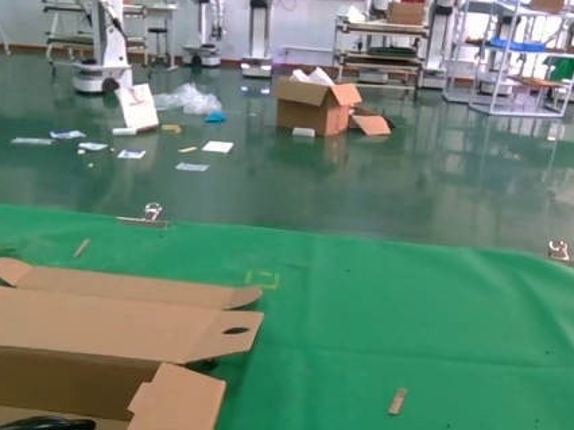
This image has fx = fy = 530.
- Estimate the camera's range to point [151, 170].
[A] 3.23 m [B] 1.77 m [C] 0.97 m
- [A] 3.23 m
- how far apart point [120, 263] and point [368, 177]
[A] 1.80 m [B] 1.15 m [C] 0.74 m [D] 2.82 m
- [D] 2.82 m
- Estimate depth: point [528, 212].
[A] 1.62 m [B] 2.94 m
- [B] 2.94 m
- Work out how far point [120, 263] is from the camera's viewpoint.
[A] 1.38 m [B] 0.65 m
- [B] 0.65 m
